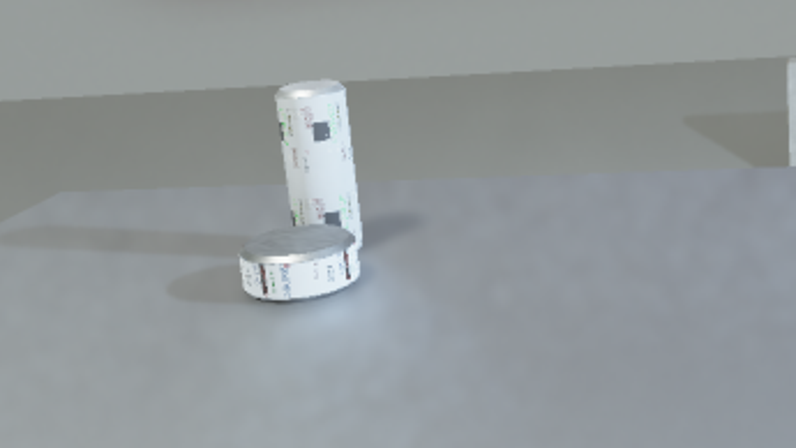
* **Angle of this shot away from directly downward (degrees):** 74 degrees
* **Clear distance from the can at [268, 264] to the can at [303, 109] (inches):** 0.4 inches
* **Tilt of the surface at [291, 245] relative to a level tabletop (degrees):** 1 degree
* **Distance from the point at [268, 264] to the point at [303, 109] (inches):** 5.2 inches
